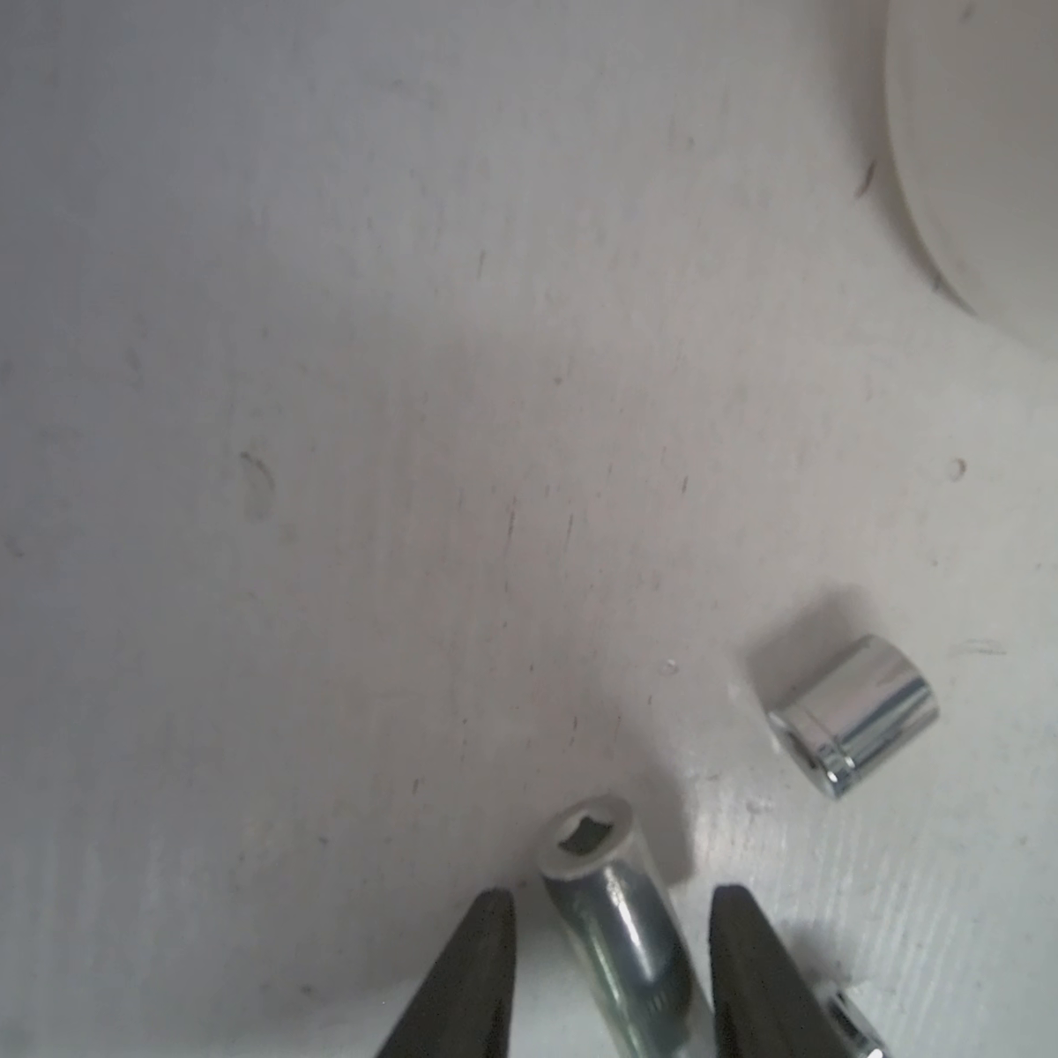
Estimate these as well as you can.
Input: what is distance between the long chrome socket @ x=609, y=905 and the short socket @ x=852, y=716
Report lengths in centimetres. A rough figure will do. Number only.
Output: 5
